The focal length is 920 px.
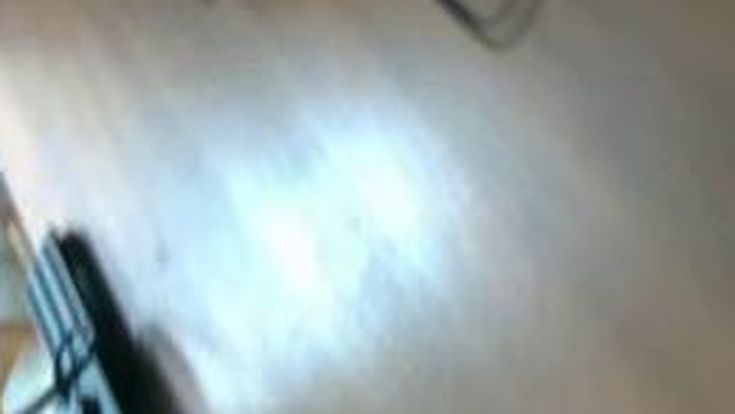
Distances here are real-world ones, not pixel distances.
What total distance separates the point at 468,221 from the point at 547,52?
0.079 meters

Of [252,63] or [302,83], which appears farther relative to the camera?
[252,63]

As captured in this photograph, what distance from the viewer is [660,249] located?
1.055 ft

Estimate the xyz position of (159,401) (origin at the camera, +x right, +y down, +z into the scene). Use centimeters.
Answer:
(-12.5, 11.8, 57.0)

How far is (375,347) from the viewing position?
1.409 feet

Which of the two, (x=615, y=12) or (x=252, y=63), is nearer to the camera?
(x=615, y=12)

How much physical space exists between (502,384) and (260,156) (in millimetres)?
198

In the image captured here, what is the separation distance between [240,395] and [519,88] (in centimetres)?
24.3

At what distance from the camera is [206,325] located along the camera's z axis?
0.534 metres

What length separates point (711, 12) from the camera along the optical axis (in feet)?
1.014

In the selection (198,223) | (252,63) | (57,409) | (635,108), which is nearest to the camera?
(635,108)

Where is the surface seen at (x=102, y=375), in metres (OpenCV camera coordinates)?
(-0.160, 0.103, 0.573)

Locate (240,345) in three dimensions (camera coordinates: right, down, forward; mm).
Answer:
(-68, 75, 510)

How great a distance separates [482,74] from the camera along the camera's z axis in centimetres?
38.6

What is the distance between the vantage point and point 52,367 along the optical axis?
0.619 meters

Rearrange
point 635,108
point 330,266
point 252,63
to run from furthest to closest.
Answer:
point 252,63, point 330,266, point 635,108

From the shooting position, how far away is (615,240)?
0.336 m

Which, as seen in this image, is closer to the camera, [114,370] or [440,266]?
[440,266]

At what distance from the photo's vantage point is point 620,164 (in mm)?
335

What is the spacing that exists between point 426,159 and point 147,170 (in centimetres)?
24.3

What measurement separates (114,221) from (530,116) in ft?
1.140

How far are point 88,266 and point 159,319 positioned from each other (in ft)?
0.306

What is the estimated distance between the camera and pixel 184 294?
1.814ft
